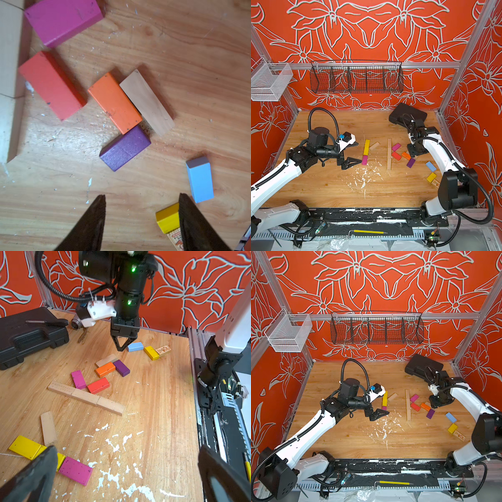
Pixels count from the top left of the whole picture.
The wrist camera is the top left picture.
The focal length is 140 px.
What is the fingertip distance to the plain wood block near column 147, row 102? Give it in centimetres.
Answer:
approximately 9.5 centimetres
